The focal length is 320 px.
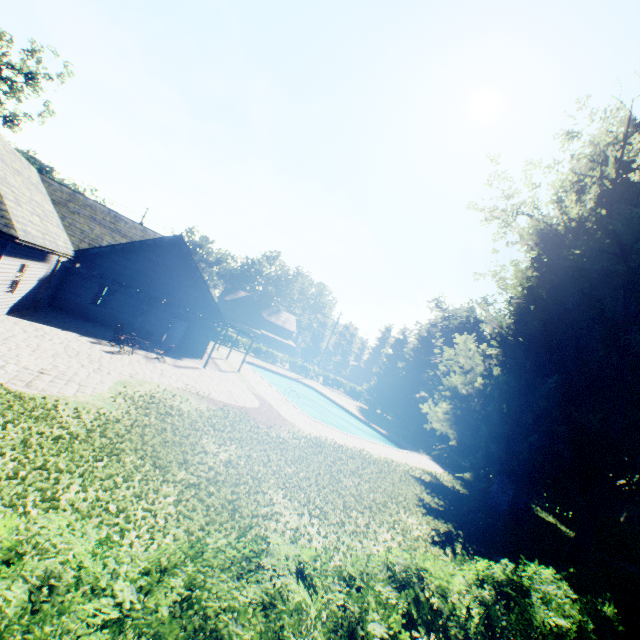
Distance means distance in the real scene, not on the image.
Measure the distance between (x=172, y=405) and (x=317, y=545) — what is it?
7395 mm

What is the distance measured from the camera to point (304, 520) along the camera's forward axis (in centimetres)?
805

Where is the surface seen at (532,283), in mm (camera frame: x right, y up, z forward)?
(11984, 2058, 18047)

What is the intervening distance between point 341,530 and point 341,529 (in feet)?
0.18

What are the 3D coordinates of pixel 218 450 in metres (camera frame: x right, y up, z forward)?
(-3.09, -3.97, 9.73)

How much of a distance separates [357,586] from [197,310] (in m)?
22.7

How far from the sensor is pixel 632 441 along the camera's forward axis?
51.6 ft

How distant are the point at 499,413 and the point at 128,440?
16.3m

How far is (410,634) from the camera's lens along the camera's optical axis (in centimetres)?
350

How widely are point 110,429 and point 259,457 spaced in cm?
455

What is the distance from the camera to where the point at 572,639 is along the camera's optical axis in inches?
214

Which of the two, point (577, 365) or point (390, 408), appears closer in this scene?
point (577, 365)

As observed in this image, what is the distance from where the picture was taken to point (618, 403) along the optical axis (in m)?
13.8

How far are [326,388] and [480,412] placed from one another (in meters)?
29.1

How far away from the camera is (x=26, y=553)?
4.21 meters

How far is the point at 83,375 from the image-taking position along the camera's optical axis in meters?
11.2

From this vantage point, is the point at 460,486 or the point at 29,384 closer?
the point at 29,384

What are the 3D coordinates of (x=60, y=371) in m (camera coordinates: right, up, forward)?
(-8.64, -1.71, 10.65)

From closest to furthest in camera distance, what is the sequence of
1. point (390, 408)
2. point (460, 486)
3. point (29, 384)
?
1. point (29, 384)
2. point (460, 486)
3. point (390, 408)

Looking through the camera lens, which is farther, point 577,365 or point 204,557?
point 577,365

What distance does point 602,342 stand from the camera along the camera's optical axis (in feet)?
52.9

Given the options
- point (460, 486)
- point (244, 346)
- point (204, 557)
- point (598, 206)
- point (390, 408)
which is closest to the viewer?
point (204, 557)

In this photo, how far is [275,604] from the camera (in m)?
3.01
